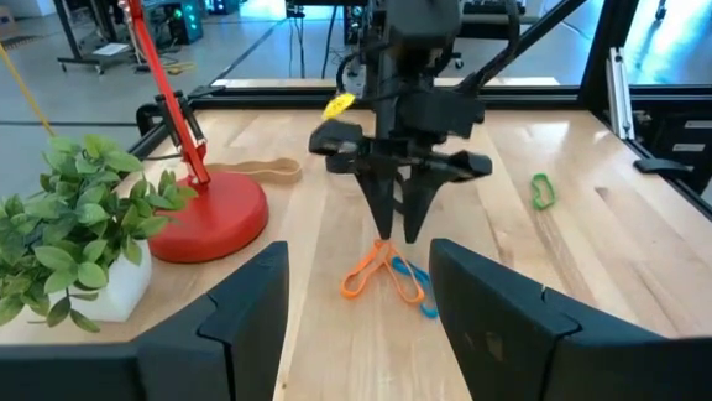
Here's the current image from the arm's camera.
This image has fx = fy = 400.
### For the next grasp on the plant, shift left or shift right?
Left, as far as I can tell.

### How far does the arm still need to advance before the fingertips are even with the plant? Measure in cm.
15 centimeters ahead.

